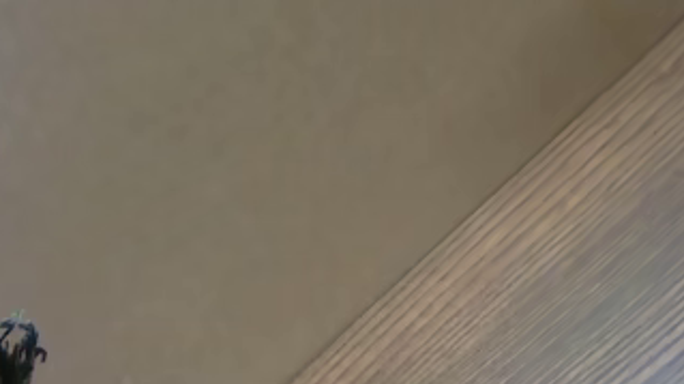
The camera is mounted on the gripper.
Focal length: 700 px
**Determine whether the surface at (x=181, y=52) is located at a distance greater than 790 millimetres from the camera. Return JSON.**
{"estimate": false}

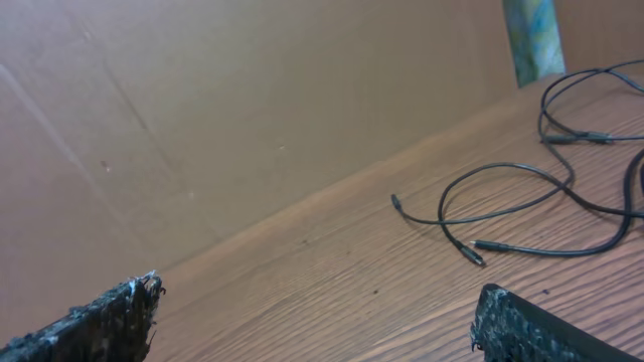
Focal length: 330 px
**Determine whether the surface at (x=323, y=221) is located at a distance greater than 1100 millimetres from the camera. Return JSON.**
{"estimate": false}

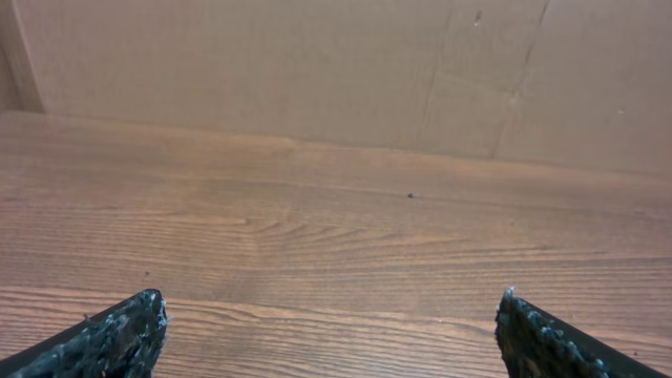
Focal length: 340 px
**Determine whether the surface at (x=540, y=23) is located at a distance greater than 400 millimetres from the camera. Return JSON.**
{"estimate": true}

